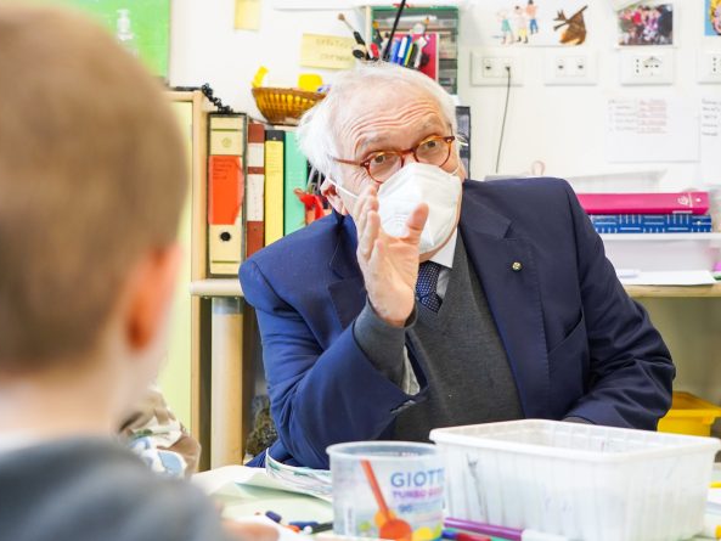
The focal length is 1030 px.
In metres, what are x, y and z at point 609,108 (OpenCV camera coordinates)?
(0.72, -0.47, 3.02)

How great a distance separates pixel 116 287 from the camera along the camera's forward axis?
47cm

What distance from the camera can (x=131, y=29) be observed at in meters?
3.03

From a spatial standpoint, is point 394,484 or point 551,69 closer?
point 394,484

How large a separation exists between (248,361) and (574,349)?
1.49 metres

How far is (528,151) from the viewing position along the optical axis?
302 cm

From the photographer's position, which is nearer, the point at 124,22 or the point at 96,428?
the point at 96,428

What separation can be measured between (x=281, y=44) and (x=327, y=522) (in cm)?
232

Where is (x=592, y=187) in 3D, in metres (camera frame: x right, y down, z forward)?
(0.62, -0.22, 2.81)

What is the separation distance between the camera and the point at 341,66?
9.97ft

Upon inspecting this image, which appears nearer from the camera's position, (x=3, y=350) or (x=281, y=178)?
(x=3, y=350)

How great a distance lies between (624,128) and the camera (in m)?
3.02

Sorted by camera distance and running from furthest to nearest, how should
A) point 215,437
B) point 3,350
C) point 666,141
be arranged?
point 666,141 → point 215,437 → point 3,350

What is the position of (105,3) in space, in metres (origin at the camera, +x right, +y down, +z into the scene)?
(-0.76, -0.80, 3.06)

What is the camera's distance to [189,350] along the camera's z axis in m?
2.60

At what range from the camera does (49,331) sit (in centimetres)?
46

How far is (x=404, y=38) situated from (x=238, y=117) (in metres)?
0.52

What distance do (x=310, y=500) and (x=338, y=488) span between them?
0.62 ft

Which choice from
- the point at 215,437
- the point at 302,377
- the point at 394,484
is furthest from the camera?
the point at 215,437

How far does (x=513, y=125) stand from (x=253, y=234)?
2.78ft

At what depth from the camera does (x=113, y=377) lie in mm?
500

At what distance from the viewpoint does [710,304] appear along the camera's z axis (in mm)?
3036

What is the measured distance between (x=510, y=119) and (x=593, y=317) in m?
1.56
